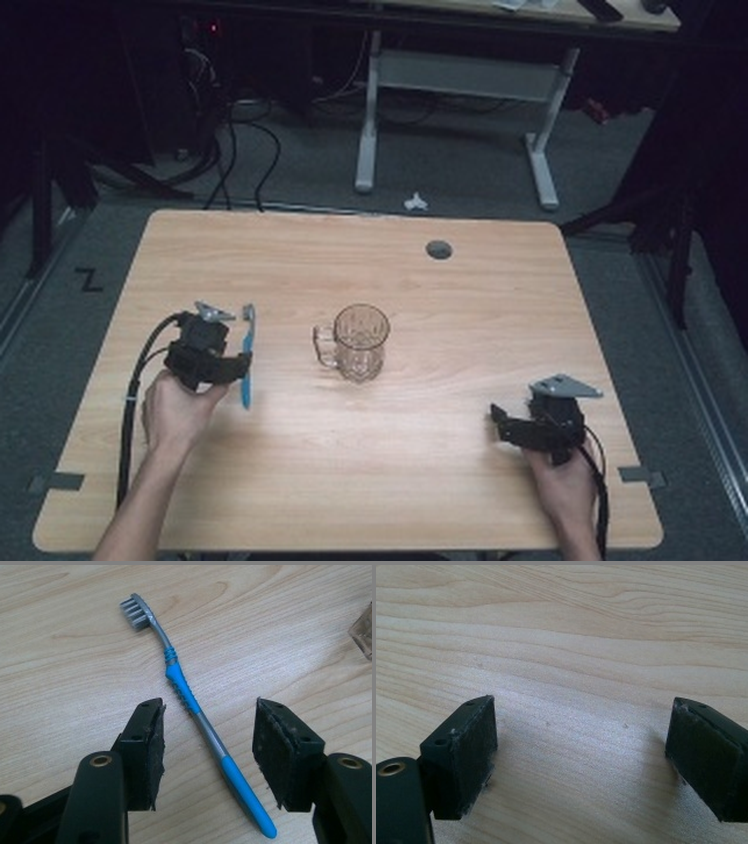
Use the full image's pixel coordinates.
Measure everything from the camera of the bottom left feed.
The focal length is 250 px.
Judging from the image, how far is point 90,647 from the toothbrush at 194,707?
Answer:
Roughly 9.1 centimetres in a straight line.
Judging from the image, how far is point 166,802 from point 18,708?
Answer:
Roughly 11.6 centimetres in a straight line.
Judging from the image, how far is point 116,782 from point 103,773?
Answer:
Roughly 0.6 centimetres in a straight line.
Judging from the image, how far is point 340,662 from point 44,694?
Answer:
Roughly 20.6 centimetres in a straight line.
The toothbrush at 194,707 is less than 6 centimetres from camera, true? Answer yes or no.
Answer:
No
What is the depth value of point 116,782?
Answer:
About 6.1 centimetres from the camera.
